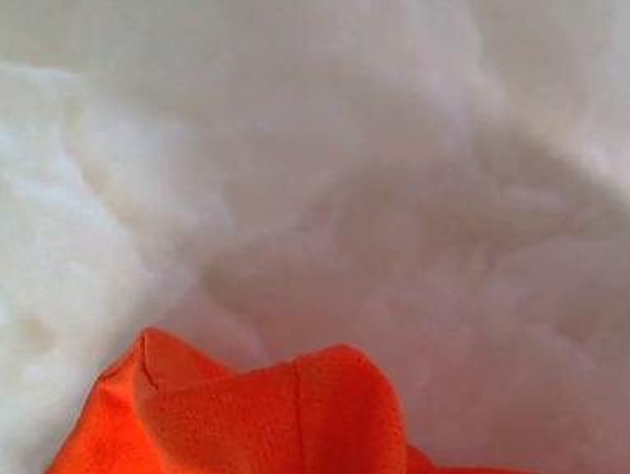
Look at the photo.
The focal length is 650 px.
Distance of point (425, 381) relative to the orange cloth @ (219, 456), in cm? They're about 8.6 cm apart.
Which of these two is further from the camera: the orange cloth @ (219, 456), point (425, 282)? Point (425, 282).
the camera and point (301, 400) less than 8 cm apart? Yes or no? no
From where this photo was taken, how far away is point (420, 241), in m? I'd estimate 0.172 m.
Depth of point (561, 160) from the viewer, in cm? Estimated at 17.2 cm.
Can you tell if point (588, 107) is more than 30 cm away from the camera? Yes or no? no
